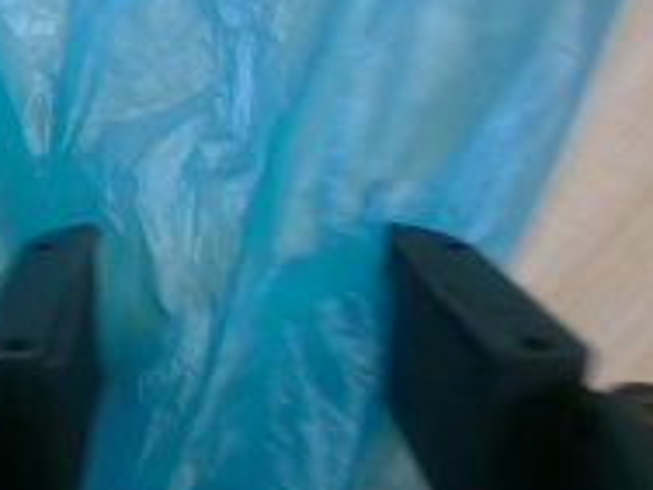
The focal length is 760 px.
### How far is point column 376, row 19 from me, looking through this camera, in centimeters? Tell me briefly.
15 cm.

### How much distance separates the camera from point column 633, row 450, in centimeters? Tell me briefly.
The depth is 7 cm.

### How much extra distance from the camera does point column 255, row 64 have compared with point column 8, row 338, in centimeters? Tell me briefly.
The gap is 7 cm.

### I want to know how far point column 189, row 203 is from the camera. Report lengths in centimeters. Tell me briefly.
Somewhere near 13 cm.

### Estimate the camera's range to point column 158, row 57. Report lengths in centimeters. Tell me briefly.
It's roughly 14 cm from the lens.

